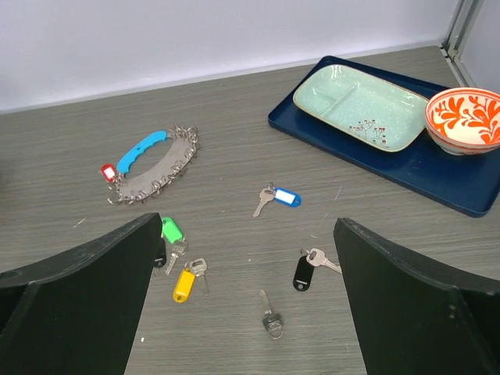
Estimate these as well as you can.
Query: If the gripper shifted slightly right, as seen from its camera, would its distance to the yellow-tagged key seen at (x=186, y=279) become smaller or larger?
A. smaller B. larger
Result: B
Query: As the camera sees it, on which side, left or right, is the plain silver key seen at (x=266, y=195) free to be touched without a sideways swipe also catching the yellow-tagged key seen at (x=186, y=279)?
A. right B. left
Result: A
